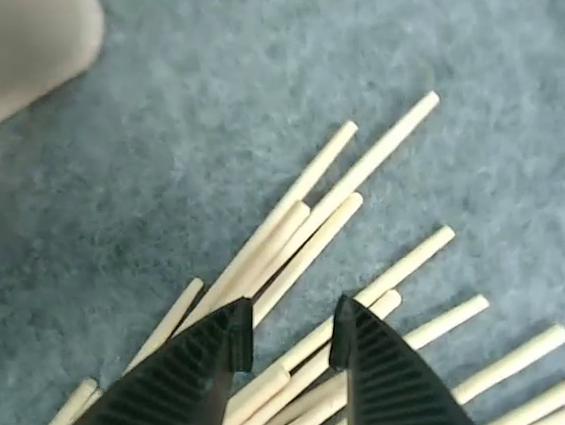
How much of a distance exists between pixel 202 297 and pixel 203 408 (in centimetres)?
8.0

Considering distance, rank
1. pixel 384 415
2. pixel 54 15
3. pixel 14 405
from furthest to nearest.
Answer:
pixel 14 405, pixel 54 15, pixel 384 415

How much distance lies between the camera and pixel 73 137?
167 millimetres

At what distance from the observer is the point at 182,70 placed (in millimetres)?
159

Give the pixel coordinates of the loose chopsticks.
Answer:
(350,195)

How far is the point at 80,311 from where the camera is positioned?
6.78 inches

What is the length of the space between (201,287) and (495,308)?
0.328 feet

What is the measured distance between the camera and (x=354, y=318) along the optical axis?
0.394 ft

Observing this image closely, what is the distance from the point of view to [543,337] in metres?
0.149

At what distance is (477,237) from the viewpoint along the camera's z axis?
0.492ft

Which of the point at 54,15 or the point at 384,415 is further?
the point at 54,15

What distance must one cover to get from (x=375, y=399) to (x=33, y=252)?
0.142 metres

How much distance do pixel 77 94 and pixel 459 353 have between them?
160 millimetres

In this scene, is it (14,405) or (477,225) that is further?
(14,405)

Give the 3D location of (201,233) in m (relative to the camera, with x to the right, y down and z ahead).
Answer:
(-0.029, 0.008, 0.163)

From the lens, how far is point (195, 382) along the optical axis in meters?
0.094

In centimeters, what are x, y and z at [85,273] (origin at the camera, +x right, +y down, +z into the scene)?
(-7.3, 2.3, 17.0)

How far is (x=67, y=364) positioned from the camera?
17.5 centimetres
